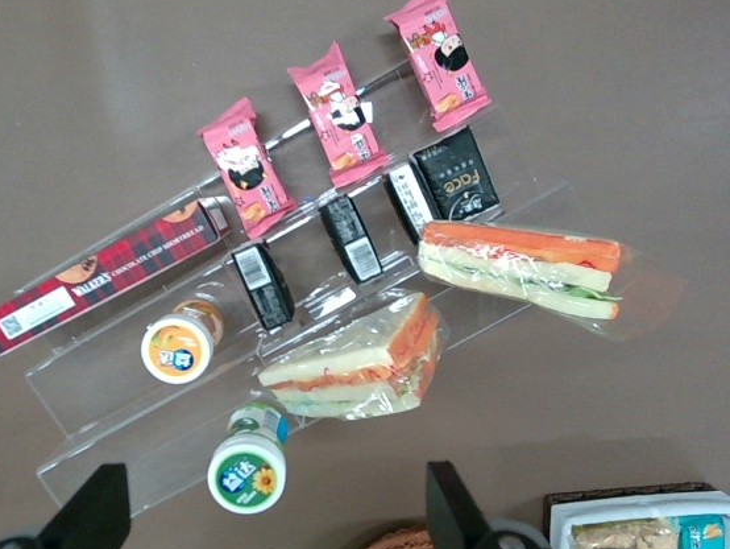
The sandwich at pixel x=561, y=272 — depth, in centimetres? Depth: 33.0 centimetres.
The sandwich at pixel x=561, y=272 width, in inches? I'd put it at 1.8 inches.
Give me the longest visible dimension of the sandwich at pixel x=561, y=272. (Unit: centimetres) Roughly 13.7 centimetres at its longest.
